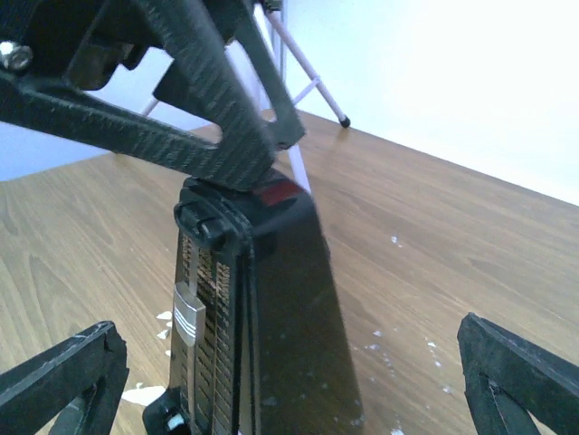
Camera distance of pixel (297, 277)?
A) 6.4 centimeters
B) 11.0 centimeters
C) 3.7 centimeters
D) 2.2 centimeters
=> B
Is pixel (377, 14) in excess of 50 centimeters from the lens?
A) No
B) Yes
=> B
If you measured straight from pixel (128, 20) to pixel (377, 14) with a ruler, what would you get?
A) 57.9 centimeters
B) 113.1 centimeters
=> A
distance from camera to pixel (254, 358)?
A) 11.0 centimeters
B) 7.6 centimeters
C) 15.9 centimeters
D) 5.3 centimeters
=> A
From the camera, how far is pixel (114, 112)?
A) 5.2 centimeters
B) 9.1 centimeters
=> B
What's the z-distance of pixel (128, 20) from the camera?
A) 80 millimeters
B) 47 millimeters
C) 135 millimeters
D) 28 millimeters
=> C
